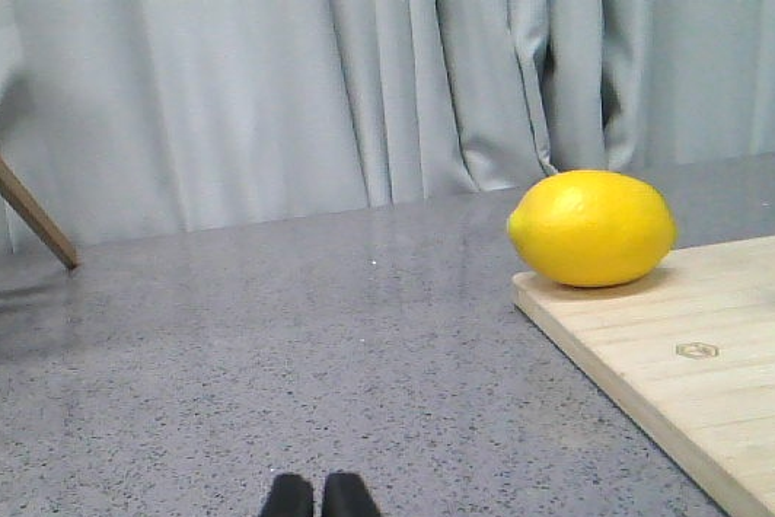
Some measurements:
In the real world, how wide is the lemon located at 587,226? Answer: 61mm
How far from the camera would you say the lemon located at 587,226 is? Answer: 369mm
How far off is the board located at 682,342 from whoever took this picture? Answer: 331mm
